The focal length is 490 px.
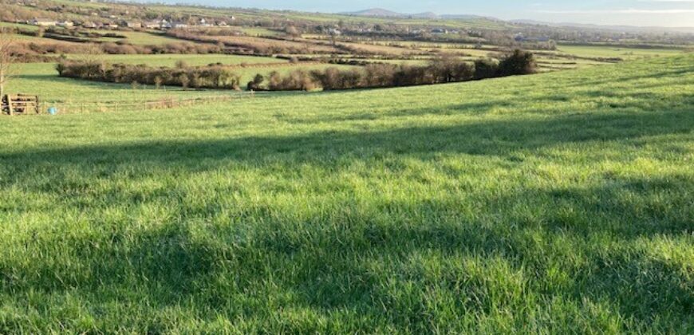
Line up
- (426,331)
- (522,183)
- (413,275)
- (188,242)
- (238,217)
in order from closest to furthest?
1. (426,331)
2. (413,275)
3. (188,242)
4. (238,217)
5. (522,183)

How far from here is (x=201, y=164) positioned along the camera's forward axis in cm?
959

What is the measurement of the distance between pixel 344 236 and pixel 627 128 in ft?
39.8

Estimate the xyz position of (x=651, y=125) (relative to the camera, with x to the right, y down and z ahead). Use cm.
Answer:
(876, -121, 1402)

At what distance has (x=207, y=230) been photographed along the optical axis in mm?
4832

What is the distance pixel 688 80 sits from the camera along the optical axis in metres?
26.7

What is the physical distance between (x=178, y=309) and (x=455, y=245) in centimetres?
235

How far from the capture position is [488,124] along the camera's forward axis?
17094mm

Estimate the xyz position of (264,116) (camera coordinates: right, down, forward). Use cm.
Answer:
(-434, -266, 2559)

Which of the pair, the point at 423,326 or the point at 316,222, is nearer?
the point at 423,326

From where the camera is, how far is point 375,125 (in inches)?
741

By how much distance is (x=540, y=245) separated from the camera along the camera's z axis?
13.6 ft

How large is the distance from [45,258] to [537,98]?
25.6 m

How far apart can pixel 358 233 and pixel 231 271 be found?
1281 millimetres

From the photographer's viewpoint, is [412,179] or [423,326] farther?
[412,179]

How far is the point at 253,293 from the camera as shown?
3.57 meters

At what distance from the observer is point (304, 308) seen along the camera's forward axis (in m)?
3.30

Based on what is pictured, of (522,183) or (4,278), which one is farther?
(522,183)

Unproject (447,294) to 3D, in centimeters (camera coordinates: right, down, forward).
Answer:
(70, 88, 338)

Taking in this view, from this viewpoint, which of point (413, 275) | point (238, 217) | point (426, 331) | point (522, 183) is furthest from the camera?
point (522, 183)

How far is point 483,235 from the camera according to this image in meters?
4.47

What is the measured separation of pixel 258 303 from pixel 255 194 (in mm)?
3088

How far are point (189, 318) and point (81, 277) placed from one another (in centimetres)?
133
